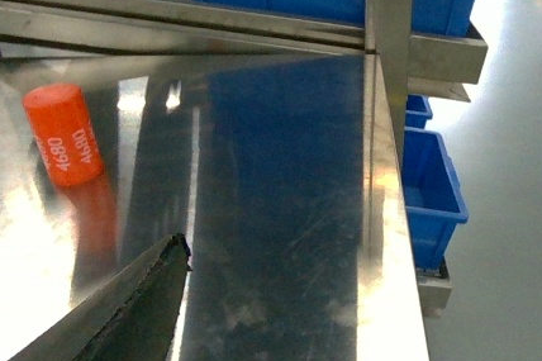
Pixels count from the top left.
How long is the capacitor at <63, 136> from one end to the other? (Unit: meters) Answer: 0.09 m
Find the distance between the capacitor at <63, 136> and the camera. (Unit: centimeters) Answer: 44 cm
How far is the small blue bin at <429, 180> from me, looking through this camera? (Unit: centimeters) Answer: 134 cm
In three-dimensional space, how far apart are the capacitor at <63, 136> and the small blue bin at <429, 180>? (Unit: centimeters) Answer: 102 cm
